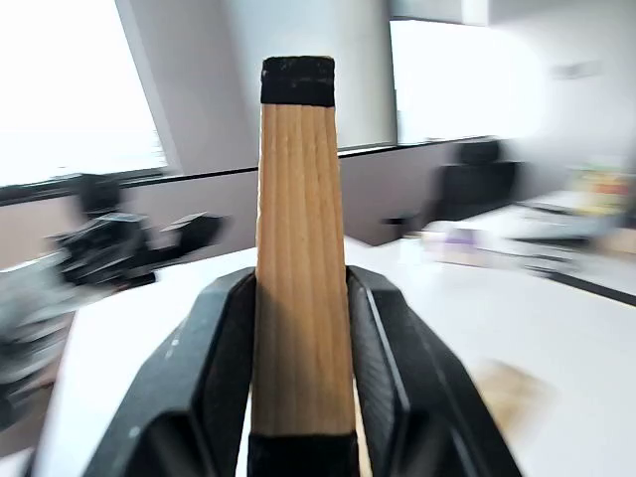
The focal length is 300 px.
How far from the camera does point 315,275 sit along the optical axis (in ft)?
0.29

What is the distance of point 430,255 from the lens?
792 millimetres

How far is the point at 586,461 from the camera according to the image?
299mm

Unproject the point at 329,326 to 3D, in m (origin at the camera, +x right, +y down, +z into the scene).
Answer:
(0.004, 0.020, 0.085)

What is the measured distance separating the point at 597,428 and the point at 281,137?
46.2 cm

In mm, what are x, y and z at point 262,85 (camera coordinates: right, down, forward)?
(-17, -58, 103)

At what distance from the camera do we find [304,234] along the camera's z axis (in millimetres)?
92

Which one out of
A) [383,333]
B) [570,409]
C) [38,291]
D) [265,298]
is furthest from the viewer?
[570,409]

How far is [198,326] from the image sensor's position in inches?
2.56

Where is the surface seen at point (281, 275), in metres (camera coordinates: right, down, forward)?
(-0.009, 0.006, 0.088)

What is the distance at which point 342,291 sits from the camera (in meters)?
0.09

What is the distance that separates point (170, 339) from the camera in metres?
0.06

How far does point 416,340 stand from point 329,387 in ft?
0.10

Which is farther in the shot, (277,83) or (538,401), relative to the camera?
(538,401)

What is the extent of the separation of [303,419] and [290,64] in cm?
11.1

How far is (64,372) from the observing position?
49.7 cm

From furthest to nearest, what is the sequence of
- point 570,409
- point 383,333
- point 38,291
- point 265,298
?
point 570,409, point 38,291, point 265,298, point 383,333

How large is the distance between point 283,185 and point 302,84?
0.122 ft

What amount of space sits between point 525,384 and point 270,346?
449 millimetres

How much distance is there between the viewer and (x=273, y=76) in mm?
103

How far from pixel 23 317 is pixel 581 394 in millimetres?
606

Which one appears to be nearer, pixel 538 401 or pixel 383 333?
pixel 383 333

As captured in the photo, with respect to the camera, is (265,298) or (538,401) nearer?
(265,298)
